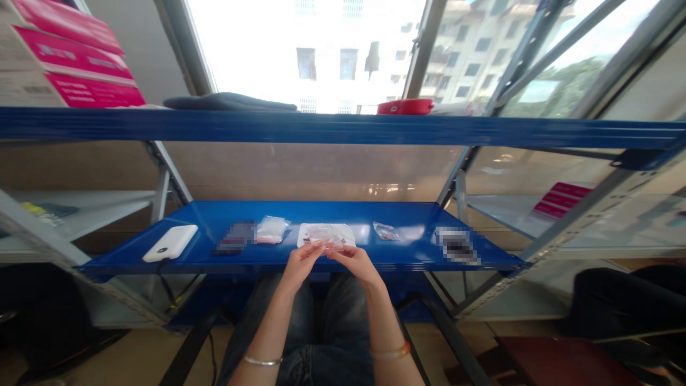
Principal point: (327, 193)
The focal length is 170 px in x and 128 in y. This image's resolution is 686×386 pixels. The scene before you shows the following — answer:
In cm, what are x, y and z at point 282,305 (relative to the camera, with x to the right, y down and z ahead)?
(-7.6, 25.0, 28.7)

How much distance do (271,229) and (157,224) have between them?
44.8cm

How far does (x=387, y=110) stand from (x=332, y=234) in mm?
446

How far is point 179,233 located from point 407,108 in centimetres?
68.5

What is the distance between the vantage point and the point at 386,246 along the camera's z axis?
100.1 cm

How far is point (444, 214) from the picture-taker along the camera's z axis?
0.793 m

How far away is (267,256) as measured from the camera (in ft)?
1.640

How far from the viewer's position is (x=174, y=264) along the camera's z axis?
1.414 ft

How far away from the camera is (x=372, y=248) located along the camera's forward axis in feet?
3.304

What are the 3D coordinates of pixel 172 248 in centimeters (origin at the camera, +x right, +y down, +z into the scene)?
(-40.1, 18.7, 44.4)

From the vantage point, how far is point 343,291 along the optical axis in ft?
1.633

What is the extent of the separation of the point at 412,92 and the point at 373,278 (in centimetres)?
91.0

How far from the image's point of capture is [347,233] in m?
0.551

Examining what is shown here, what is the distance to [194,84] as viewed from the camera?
0.679 metres

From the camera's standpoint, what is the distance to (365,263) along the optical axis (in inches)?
13.13

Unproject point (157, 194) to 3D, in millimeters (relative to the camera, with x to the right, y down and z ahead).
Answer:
(-623, 1, 629)

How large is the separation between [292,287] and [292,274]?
26 mm
